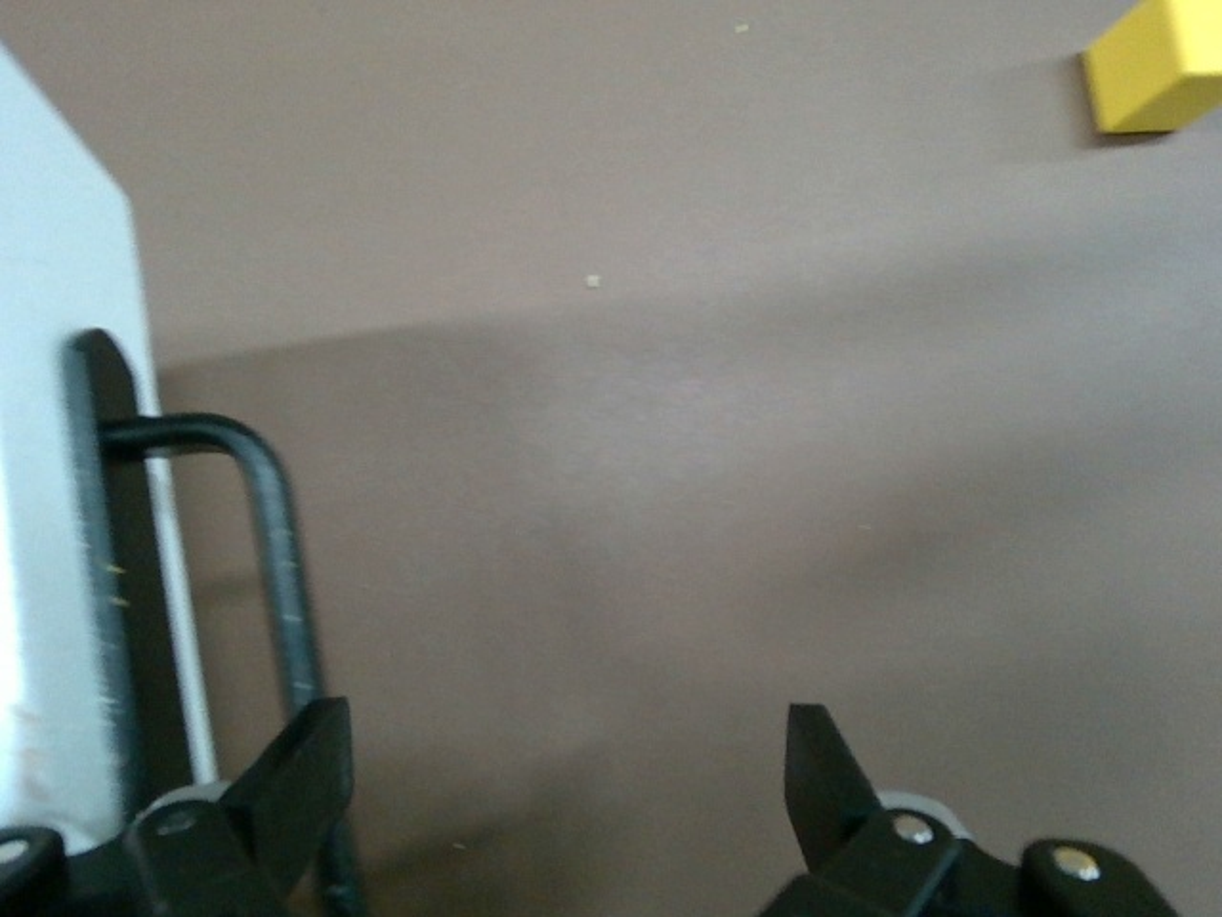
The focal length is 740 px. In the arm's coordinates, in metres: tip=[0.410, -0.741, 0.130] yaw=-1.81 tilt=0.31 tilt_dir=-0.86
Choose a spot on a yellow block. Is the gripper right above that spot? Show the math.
Yellow block: at (1156, 65)
Spot straight below the gripper: (530, 677)
Offset right in the picture ≈ 0.284 m
Offset up in the picture ≈ 0.271 m
Picture right, in the arm's axes = (cos(yaw), sin(yaw)) = (cos(-1.81), sin(-1.81)) = (-0.237, -0.972)
Picture up, in the arm's axes = (-sin(yaw), cos(yaw)) = (0.972, -0.237)
Move = offset right · picture right + offset up · picture up = 0.284 · (-0.237, -0.972) + 0.271 · (0.972, -0.237) = (0.196, -0.340) m
Target = tip + move = (0.410, -0.741) + (0.196, -0.340) = (0.606, -1.081) m
Distance to move = √(0.196² + (-0.340)²) = 0.392 m
Lined up (within 0.02 m)? 0.392 ≥ 0.02, so no
